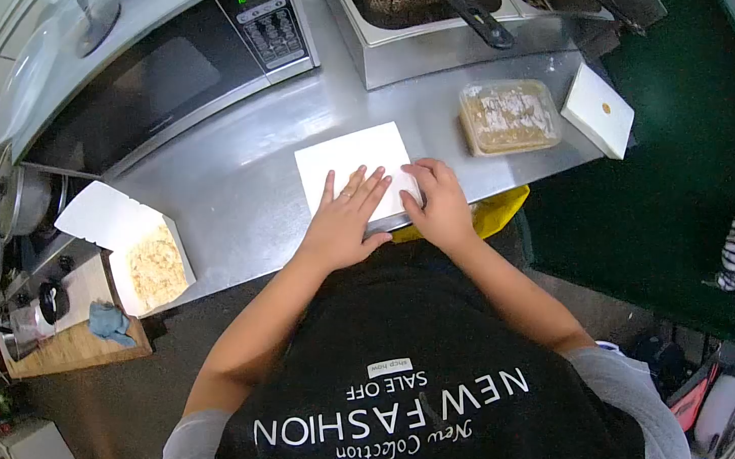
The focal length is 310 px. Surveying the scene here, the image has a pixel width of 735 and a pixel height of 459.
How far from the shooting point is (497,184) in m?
0.513

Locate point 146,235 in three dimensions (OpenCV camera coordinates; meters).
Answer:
(-0.429, 0.007, 0.492)

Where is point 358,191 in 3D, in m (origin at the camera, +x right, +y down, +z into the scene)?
(-0.013, -0.056, 0.459)

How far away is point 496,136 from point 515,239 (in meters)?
1.057

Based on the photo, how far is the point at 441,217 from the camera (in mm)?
417

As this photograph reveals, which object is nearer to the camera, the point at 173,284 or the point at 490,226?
the point at 173,284

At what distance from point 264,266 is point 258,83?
1.095 ft

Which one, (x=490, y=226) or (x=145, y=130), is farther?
(x=490, y=226)

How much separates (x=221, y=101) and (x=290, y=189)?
0.219 metres

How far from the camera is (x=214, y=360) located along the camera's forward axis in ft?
1.059

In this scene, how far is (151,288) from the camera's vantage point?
494mm

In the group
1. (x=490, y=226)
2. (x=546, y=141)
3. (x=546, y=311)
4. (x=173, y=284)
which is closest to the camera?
(x=546, y=311)

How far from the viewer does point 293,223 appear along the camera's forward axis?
0.523 meters

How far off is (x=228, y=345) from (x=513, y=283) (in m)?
0.369

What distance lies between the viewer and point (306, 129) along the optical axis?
533mm

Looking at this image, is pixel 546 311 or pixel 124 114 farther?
pixel 124 114

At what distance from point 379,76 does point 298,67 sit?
14.9 cm

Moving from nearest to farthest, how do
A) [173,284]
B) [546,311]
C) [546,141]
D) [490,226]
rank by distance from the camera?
1. [546,311]
2. [546,141]
3. [173,284]
4. [490,226]

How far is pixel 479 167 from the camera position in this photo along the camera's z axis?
1.740 feet

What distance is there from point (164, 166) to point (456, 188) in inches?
21.24

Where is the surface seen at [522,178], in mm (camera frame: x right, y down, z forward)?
(282, -96, 512)

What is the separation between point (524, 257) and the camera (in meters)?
1.300

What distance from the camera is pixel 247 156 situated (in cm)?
52.2
